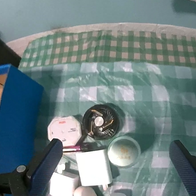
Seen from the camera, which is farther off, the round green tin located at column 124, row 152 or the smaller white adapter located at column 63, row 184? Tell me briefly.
Farther: the smaller white adapter
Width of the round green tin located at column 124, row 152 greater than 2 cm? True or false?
true
